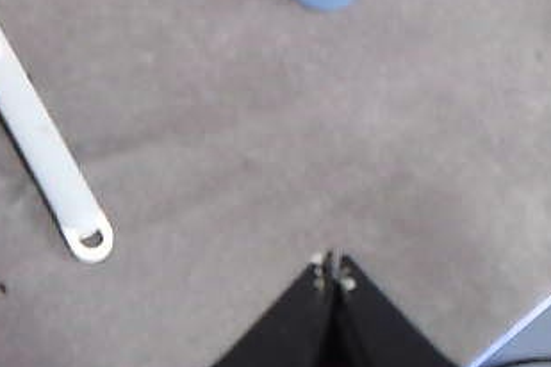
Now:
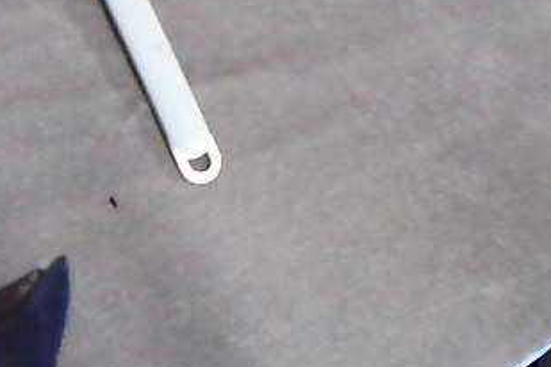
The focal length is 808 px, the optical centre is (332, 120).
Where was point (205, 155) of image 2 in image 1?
[97, 233]
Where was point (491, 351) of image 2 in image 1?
out of view
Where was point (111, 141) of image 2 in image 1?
out of view
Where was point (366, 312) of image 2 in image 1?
out of view
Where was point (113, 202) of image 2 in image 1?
[2, 288]
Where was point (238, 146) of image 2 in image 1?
[131, 220]
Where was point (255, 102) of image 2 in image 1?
[147, 176]
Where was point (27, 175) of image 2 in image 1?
out of view
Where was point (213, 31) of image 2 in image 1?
[101, 110]
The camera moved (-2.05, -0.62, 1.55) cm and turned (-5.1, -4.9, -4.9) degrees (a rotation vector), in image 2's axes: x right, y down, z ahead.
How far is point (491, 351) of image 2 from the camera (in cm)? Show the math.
In image 1: out of view, so can't triangulate
Depth by eye ~ 37.4 cm
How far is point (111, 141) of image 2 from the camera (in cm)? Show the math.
In image 1: out of view, so can't triangulate
Depth by eye ~ 36.5 cm
